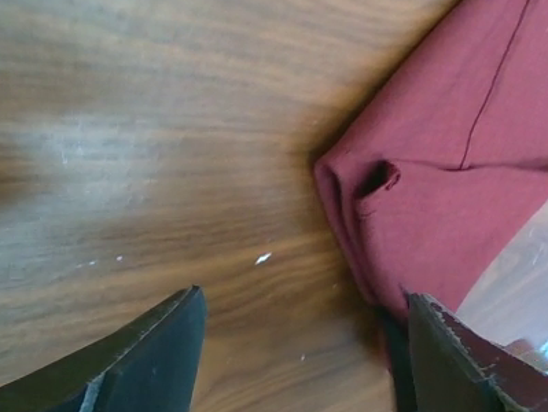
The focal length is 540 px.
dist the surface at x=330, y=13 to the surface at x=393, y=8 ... 0.042 m
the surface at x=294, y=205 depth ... 0.253 m
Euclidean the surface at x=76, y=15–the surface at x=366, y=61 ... 0.133 m
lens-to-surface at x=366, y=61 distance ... 0.247 m
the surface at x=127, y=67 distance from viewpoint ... 0.174 m
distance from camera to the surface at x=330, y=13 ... 0.221 m
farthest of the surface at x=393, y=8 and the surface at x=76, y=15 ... the surface at x=393, y=8
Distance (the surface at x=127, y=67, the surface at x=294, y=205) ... 0.106 m
